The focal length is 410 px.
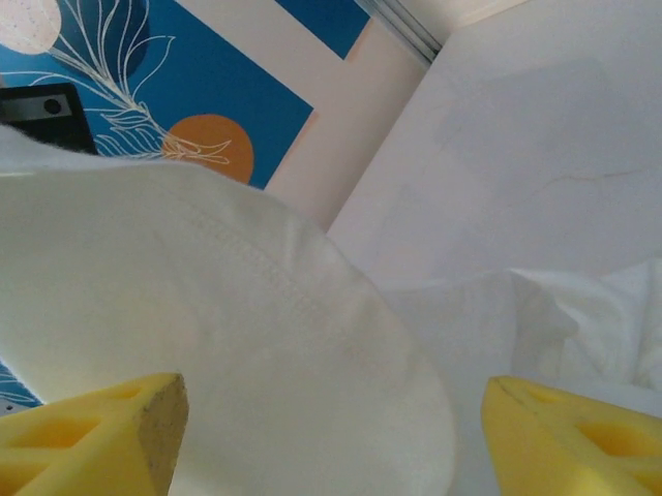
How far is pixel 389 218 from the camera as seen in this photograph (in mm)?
594

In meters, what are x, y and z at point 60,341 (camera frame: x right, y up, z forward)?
(-0.073, -0.025, 0.109)

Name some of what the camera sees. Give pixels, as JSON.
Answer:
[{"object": "shirt", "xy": [259, 331]}]

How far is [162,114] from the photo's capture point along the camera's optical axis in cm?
66.6

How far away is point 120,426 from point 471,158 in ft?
1.671

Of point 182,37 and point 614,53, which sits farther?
point 182,37

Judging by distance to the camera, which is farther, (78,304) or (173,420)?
(78,304)

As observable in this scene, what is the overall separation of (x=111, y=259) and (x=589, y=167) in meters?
0.392

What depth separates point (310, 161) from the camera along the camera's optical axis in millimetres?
772

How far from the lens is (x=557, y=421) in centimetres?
7.0

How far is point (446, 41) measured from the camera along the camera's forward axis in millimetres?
772

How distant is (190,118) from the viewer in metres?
0.683

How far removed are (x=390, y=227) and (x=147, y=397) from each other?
0.518m

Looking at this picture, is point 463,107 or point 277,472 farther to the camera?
point 463,107

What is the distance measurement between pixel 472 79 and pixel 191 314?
611 millimetres

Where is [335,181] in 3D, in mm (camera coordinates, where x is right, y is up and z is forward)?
(13, 131, 798)

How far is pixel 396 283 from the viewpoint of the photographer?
0.502m

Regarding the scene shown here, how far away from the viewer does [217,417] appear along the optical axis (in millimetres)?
120
